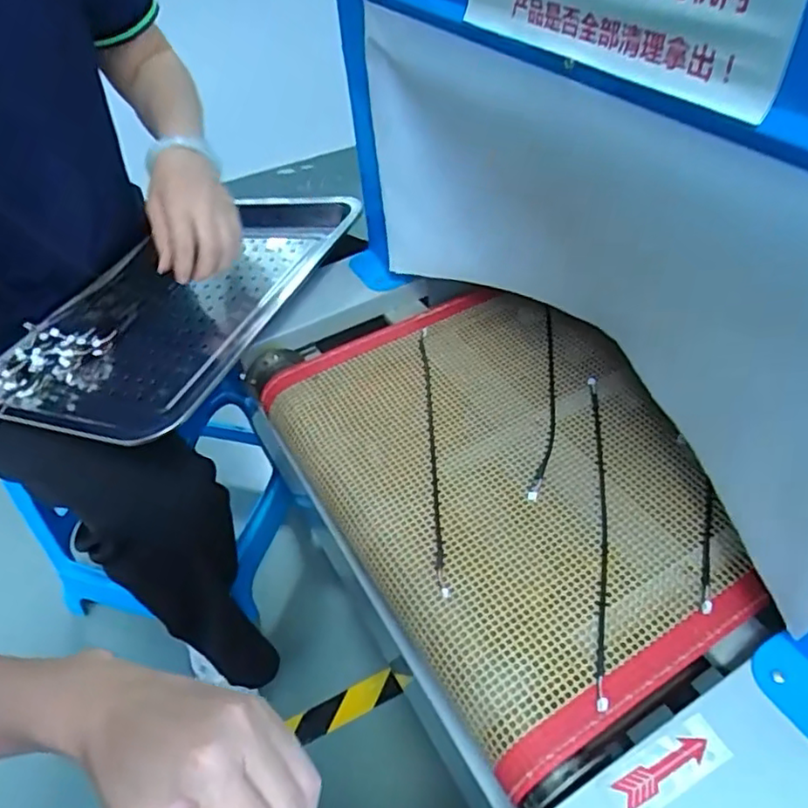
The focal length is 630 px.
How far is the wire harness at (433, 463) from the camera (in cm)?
52.4
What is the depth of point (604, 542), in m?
0.46
